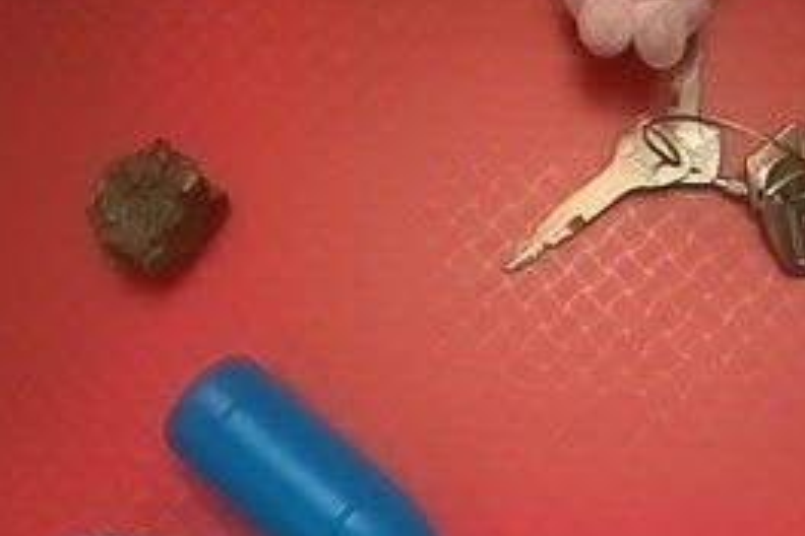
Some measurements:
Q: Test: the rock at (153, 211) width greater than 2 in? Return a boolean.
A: false
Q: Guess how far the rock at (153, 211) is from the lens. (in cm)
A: 28.0 cm
